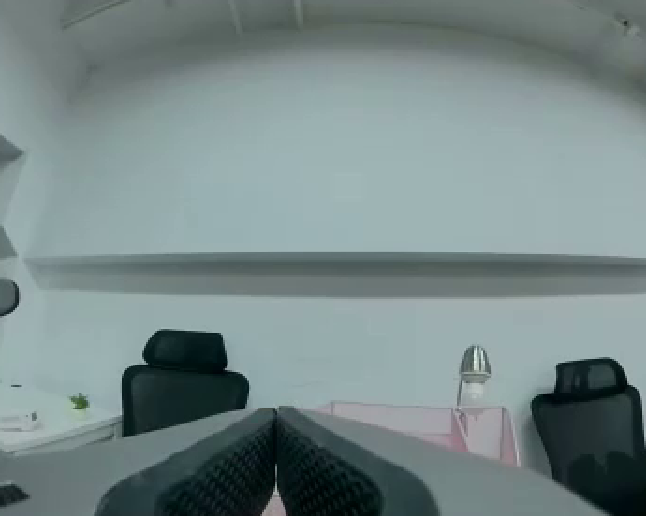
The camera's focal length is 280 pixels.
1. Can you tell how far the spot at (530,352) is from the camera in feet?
About 3.8 feet.
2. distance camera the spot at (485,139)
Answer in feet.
About 4.4 feet.
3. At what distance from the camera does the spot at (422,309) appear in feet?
About 4.0 feet.
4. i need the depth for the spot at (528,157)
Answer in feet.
About 4.3 feet.
